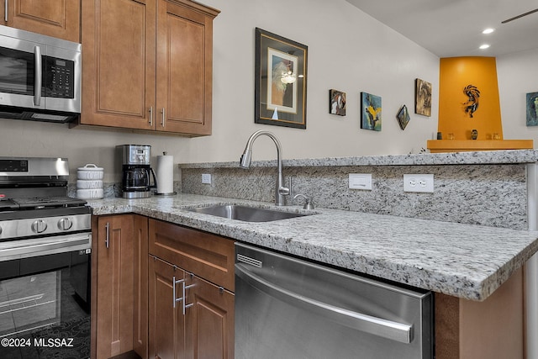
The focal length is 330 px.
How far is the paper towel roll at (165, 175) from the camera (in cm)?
238.3
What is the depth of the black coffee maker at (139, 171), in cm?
213.5
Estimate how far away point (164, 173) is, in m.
2.396
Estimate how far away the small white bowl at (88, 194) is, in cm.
201.0
